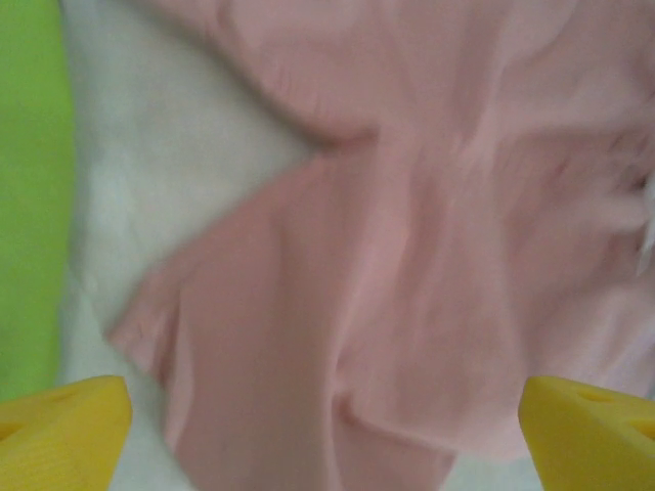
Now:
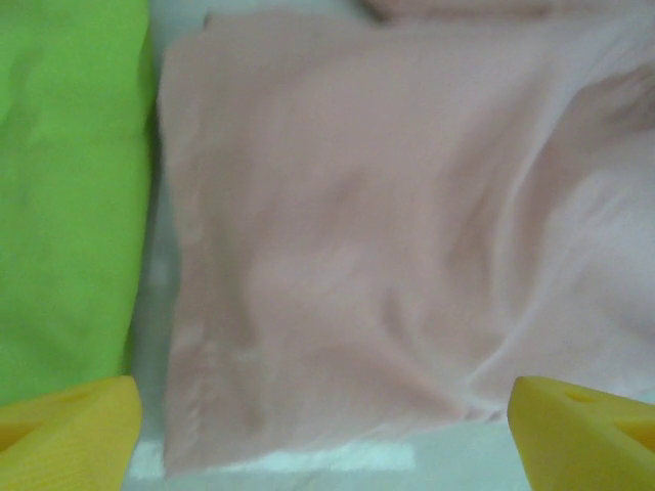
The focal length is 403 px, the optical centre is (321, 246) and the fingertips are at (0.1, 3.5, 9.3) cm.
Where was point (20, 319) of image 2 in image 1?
out of view
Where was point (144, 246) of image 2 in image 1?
[69, 247]
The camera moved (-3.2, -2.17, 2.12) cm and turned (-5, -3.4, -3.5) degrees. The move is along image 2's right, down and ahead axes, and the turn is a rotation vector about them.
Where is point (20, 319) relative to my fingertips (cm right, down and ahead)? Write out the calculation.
Same point in image 1: out of view, so can't triangulate
Estimated depth ≈ 16.2 cm
Right of the camera ≈ -12.3 cm
Down from the camera ≈ 3.0 cm
Offset = (right, down, depth) − fingertips = (-12.3, 3.0, 16.2) − (0.1, 3.5, 9.3) = (-12.4, -0.5, 6.9) cm
Between the fingers? no
